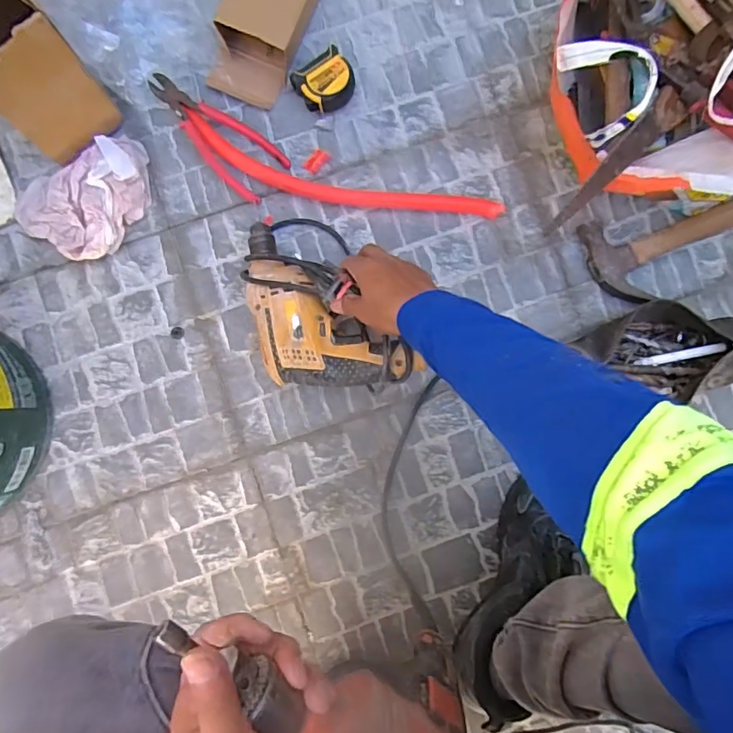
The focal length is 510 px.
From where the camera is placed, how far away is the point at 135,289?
64.1cm

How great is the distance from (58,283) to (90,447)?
0.676ft

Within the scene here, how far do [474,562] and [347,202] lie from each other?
480 millimetres

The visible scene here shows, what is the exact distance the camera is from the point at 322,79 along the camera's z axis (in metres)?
0.63

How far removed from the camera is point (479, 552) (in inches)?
25.16

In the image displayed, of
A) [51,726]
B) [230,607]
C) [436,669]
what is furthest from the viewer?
[230,607]

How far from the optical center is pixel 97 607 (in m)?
0.62

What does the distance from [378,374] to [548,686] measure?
323 mm

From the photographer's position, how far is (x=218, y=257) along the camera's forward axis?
0.64 m

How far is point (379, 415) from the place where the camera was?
64.0cm

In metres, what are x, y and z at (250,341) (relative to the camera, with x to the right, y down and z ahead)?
(-0.144, -0.030, 0.638)

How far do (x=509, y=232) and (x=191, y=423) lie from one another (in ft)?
1.51

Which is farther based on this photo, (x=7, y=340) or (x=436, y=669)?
(x=7, y=340)

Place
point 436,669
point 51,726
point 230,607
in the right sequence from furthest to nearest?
point 230,607, point 436,669, point 51,726

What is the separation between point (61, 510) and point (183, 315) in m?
0.28

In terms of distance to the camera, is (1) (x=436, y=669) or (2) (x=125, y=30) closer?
(1) (x=436, y=669)

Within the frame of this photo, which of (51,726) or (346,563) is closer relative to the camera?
(51,726)

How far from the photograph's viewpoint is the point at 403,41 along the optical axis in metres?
0.67

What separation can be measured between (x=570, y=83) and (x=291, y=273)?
44.0 centimetres

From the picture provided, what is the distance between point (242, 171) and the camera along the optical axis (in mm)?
647

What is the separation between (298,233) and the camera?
0.65 m

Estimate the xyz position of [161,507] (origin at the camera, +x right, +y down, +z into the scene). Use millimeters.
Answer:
(-252, 173, 632)

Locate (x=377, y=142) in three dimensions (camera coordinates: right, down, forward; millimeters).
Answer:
(14, -289, 661)
